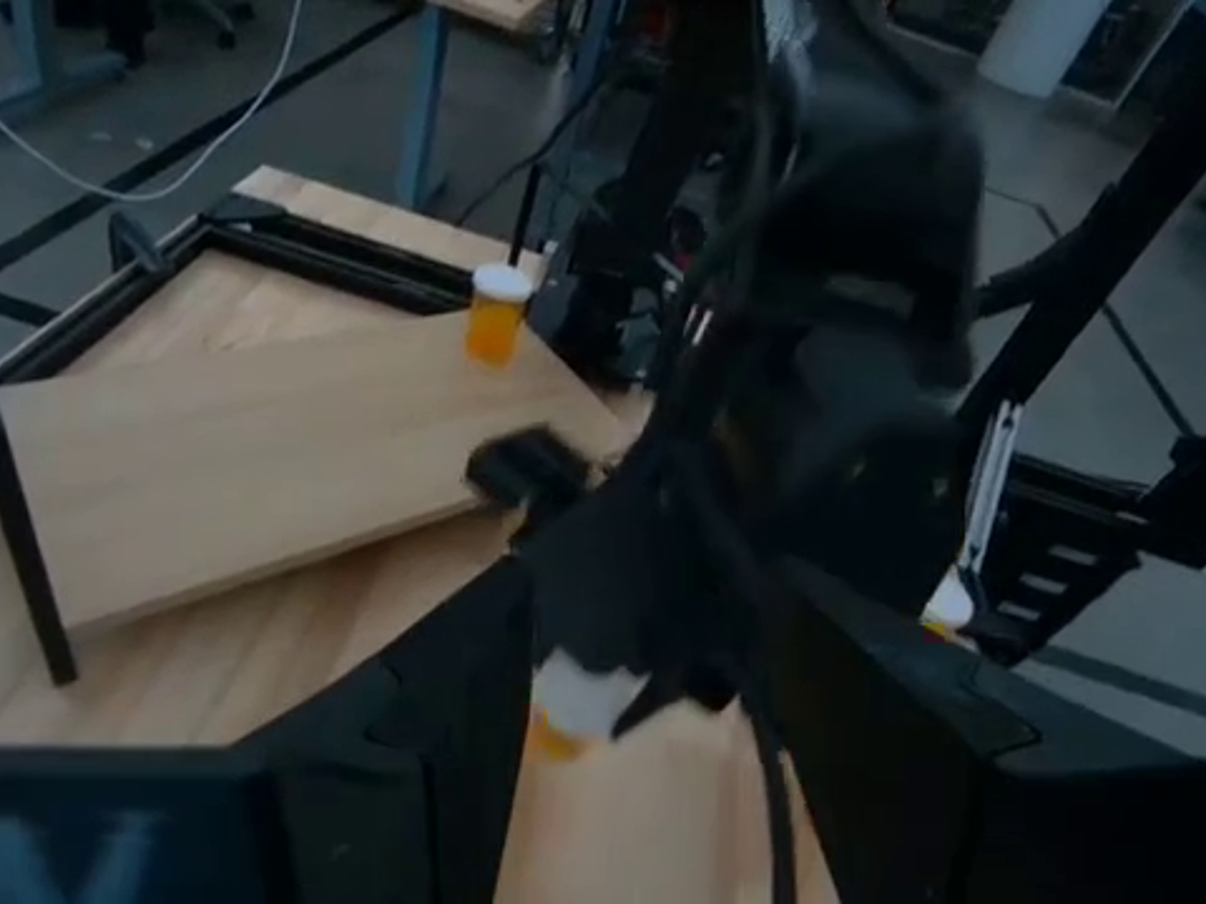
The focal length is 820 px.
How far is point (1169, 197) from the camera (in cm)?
58.8
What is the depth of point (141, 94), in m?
2.72
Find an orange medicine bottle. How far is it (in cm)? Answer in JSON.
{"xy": [501, 287], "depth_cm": 62.4}
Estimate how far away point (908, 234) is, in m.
0.25
